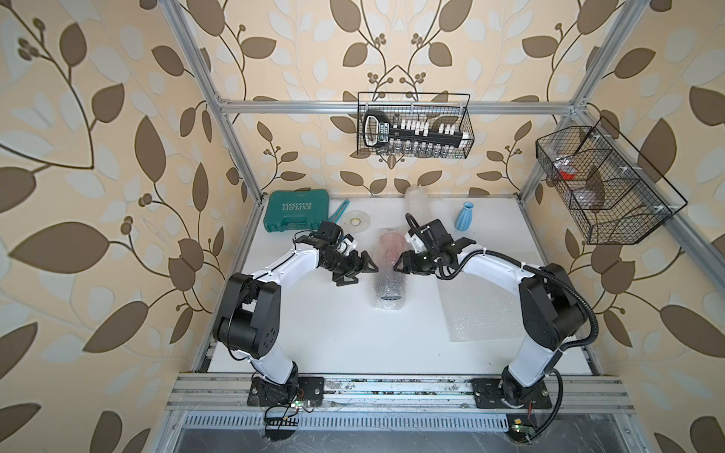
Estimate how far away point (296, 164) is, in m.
1.126
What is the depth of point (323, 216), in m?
1.106
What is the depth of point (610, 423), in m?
0.729
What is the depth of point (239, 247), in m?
1.124
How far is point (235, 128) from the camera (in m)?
1.016
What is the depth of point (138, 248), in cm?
64.1
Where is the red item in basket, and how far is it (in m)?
(568, 177), 0.830 m
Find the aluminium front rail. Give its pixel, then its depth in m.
(186, 391), 0.771 m
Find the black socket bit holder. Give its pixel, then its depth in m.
(379, 129), 0.857 m
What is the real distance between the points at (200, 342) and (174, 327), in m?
0.148
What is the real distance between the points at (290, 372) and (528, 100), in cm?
107.1
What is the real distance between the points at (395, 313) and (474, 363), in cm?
27.0
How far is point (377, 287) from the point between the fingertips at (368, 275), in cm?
4.5
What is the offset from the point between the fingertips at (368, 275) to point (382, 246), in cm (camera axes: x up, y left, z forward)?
8.5, -4.7, 9.0
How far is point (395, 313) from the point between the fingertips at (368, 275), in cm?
15.7
